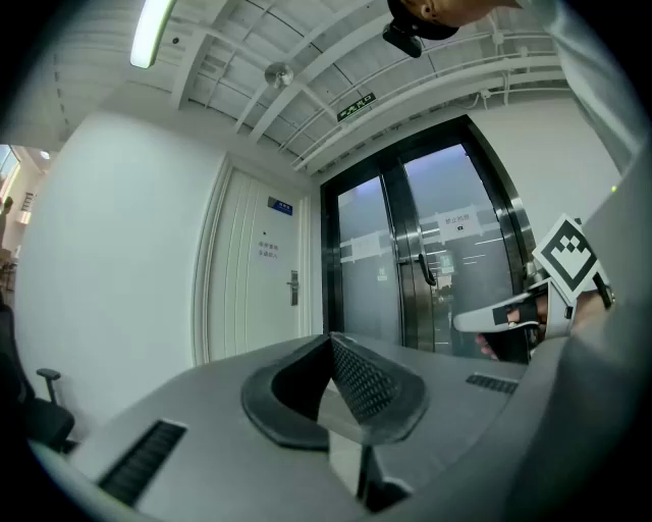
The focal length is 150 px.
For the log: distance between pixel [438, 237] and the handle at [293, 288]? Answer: It's about 1.36 m.
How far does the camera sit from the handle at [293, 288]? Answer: Close to 1.45 m.
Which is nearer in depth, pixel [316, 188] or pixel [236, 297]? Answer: Pixel [236, 297] is closer.
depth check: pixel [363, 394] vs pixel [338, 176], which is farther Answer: Looks like pixel [338, 176].
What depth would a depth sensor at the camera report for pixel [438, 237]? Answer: Roughly 1.09 m from the viewpoint.
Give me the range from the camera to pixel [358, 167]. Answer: About 1.67 m.
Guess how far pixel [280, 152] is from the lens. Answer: About 1.56 m.
